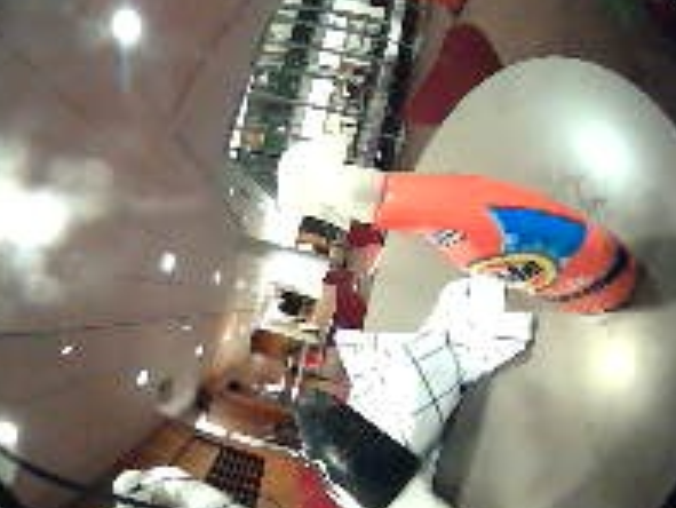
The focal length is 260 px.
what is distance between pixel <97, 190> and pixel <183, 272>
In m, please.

2.08 m

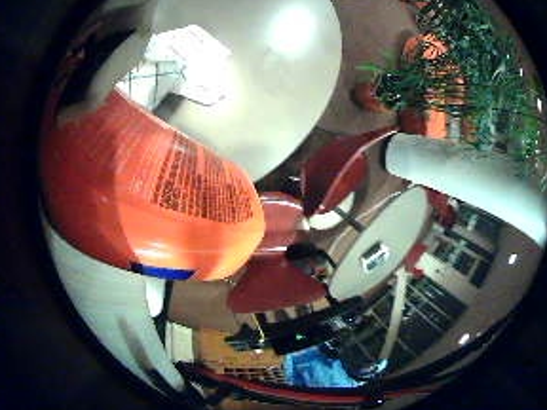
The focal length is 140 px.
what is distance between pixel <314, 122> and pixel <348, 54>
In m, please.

1.45 m

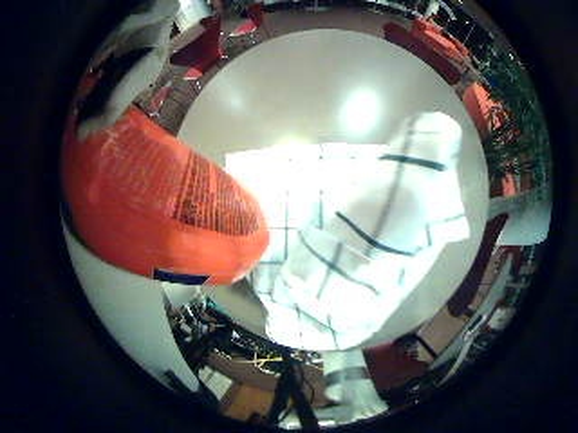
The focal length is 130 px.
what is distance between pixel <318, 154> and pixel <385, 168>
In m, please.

0.15 m

